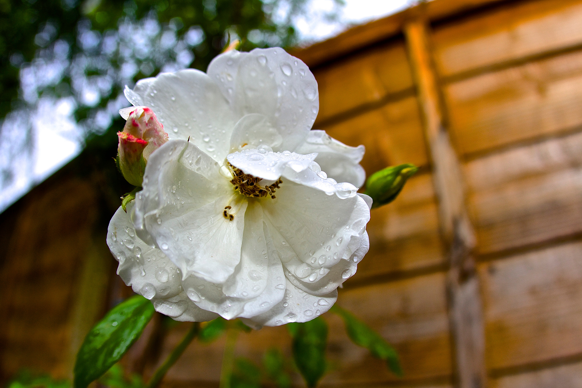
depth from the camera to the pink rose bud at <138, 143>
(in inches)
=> roughly 4.0 inches
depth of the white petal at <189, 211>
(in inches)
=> roughly 4.6 inches
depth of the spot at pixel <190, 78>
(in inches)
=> roughly 4.8 inches
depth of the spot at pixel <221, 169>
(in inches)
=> roughly 5.0 inches
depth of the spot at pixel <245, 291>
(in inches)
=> roughly 4.3 inches
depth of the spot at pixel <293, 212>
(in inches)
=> roughly 5.0 inches
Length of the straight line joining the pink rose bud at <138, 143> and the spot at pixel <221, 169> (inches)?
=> roughly 1.2 inches
